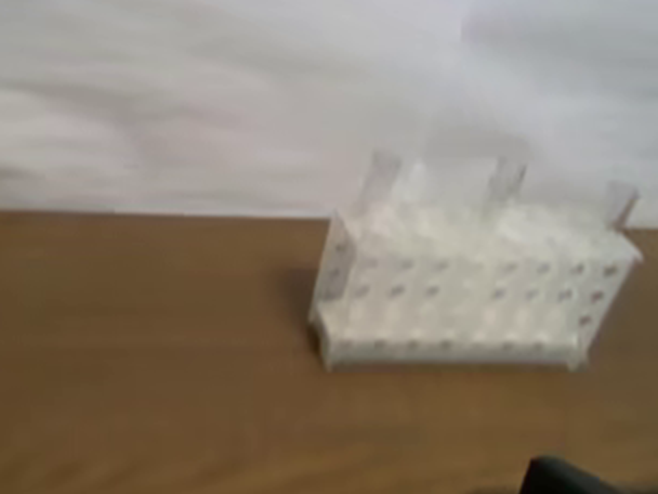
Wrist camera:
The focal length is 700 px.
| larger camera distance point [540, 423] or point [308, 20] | Point [308, 20] |
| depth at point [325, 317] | 47 centimetres |
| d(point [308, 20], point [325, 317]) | 22 centimetres |
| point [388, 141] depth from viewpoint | 60 centimetres |
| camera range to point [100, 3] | 47 centimetres |
